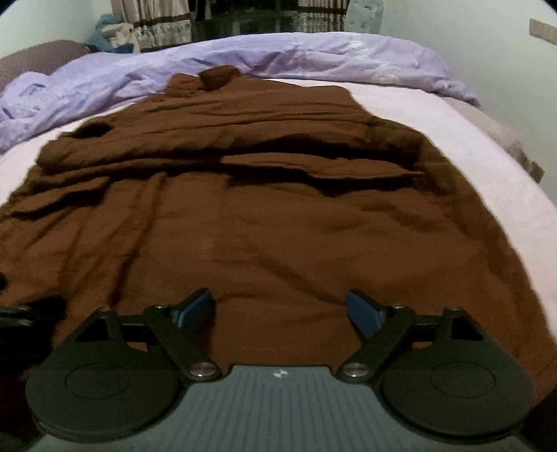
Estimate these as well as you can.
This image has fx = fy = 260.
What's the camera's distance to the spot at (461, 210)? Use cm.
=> 17.2 cm, roughly.
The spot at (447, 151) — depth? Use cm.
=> It's about 29.9 cm away.
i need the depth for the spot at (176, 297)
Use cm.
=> It's about 13.4 cm away.
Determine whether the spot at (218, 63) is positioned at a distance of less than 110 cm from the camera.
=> yes
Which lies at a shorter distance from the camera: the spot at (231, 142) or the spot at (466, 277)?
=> I'd say the spot at (466, 277).
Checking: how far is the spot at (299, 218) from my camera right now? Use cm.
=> I'd say 17.8 cm.
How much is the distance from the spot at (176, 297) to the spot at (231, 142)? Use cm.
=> Best guess: 14.1 cm.
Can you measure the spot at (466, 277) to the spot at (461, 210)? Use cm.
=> Looks like 6.2 cm.
